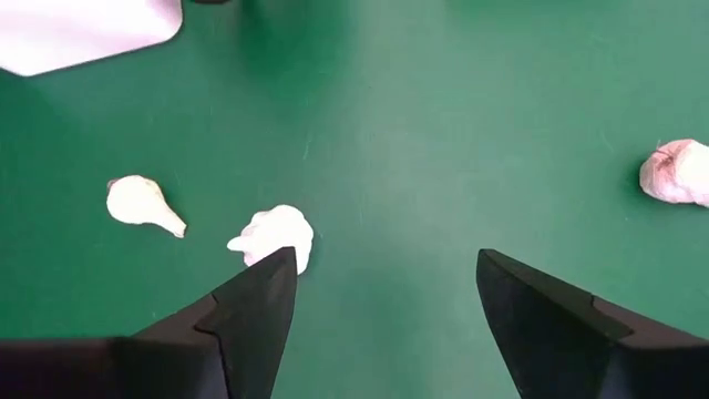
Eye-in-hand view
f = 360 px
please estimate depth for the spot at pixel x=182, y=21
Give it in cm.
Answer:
35.2 cm or so.
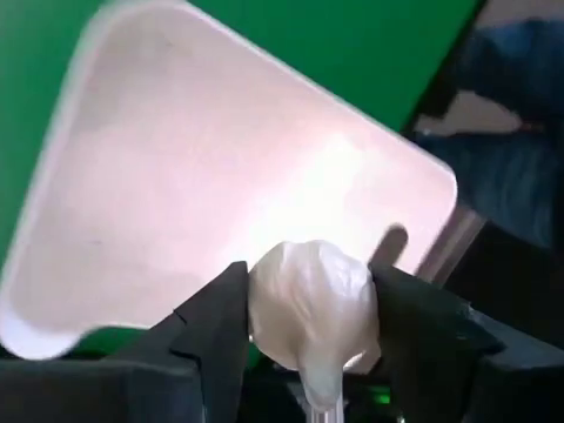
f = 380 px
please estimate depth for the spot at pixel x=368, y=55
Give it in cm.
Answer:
25.2 cm or so.
